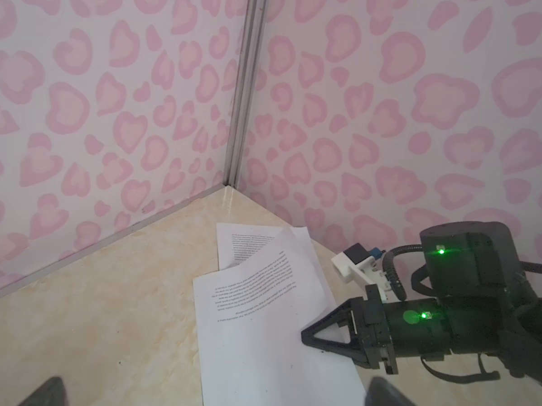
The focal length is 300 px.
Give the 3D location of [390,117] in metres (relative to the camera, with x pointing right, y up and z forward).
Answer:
(0.206, 0.140, 0.604)

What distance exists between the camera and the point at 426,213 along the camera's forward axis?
24.60 inches

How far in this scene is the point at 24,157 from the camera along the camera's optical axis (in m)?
0.401

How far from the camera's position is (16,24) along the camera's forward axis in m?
0.340

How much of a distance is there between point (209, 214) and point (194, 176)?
4.03 inches

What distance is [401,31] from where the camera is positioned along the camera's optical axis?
1.815ft

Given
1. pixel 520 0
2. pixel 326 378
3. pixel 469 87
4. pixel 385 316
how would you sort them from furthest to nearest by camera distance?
pixel 469 87, pixel 520 0, pixel 326 378, pixel 385 316

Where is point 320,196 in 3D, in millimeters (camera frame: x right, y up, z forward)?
(105, 11, 733)

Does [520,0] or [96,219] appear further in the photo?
[96,219]

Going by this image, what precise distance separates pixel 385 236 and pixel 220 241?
1.124ft

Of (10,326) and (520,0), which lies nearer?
(10,326)

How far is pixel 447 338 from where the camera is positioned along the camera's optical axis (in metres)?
0.338

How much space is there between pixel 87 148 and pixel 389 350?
51.4cm

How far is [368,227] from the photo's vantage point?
2.284 ft

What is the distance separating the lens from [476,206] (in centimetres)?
58.0

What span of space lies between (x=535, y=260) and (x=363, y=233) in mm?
261

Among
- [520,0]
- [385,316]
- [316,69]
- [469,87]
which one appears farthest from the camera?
[316,69]

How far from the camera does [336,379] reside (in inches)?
17.28

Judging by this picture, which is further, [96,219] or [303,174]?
[303,174]

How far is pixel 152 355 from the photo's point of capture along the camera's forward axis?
0.407 m

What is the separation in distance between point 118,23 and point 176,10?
115 millimetres

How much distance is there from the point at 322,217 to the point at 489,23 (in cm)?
40.6

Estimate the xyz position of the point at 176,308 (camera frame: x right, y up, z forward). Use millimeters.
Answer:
(-157, -163, 477)
